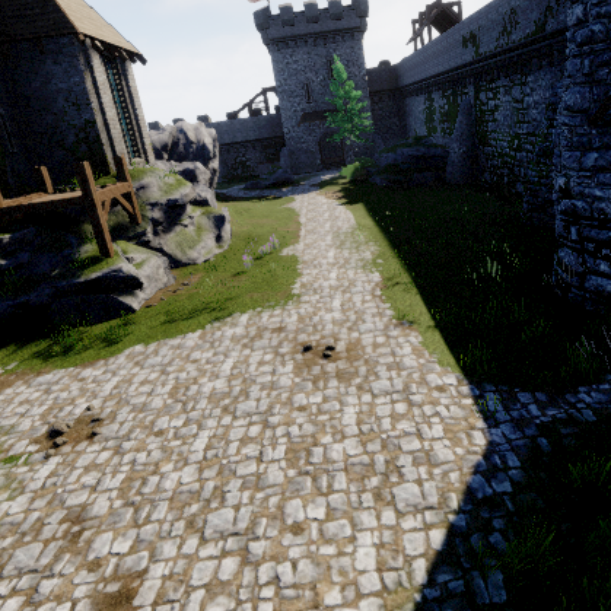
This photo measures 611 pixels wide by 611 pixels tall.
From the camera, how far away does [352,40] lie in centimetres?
4624

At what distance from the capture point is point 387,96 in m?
51.1

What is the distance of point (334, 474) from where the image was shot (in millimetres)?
7830

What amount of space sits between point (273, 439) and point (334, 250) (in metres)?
12.1

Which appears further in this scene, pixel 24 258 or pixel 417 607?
pixel 24 258

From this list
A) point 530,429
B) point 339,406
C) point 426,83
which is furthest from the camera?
point 426,83

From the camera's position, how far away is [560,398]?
8.74m

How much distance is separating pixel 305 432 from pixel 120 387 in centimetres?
525

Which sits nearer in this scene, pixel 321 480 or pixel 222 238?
pixel 321 480

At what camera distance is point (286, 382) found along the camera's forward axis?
10560mm

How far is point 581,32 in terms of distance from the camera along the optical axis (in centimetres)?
991

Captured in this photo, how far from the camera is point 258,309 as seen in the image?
582 inches

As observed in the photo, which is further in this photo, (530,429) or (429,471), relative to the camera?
(530,429)

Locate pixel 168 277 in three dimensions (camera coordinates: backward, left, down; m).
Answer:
(-18.78, 5.19, -1.20)

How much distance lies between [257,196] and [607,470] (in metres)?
34.5

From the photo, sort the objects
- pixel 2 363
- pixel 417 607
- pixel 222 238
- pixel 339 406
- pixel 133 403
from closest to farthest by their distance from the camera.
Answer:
pixel 417 607 < pixel 339 406 < pixel 133 403 < pixel 2 363 < pixel 222 238

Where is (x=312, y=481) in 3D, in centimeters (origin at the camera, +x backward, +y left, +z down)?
(-776, -17, 271)

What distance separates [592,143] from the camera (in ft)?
33.7

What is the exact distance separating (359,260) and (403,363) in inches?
322

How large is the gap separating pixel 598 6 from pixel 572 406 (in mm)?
8984

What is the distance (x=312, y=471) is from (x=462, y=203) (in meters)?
20.5

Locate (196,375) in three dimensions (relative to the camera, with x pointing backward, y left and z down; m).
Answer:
(-11.66, 2.50, 1.56)

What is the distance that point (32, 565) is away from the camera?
7.51m
